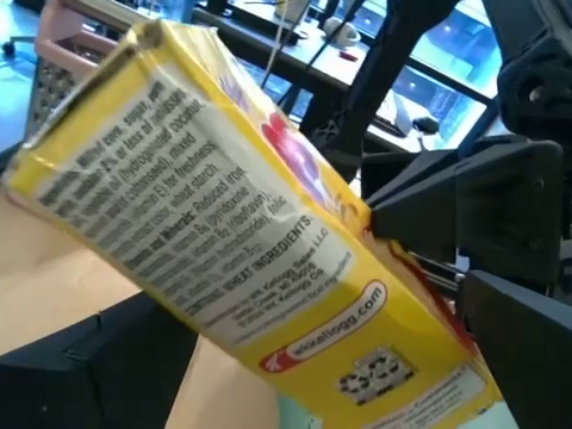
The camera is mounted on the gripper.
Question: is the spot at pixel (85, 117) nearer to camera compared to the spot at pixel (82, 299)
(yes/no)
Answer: yes

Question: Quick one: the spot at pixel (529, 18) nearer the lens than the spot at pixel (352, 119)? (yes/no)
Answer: yes

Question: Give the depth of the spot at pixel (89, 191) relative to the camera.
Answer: ~6.9 centimeters

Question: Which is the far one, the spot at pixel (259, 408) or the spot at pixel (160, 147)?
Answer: the spot at pixel (259, 408)

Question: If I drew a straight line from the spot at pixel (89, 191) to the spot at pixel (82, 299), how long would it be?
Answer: ~37.3 centimeters

